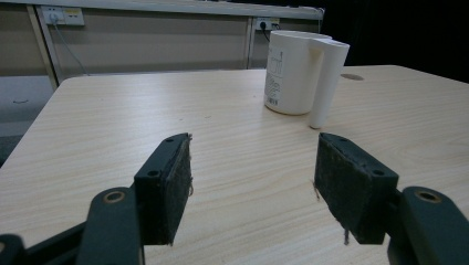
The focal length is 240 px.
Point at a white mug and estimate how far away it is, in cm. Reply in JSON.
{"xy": [306, 56], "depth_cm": 27.3}
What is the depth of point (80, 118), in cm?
27.7
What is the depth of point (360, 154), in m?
0.08
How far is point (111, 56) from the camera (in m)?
1.39
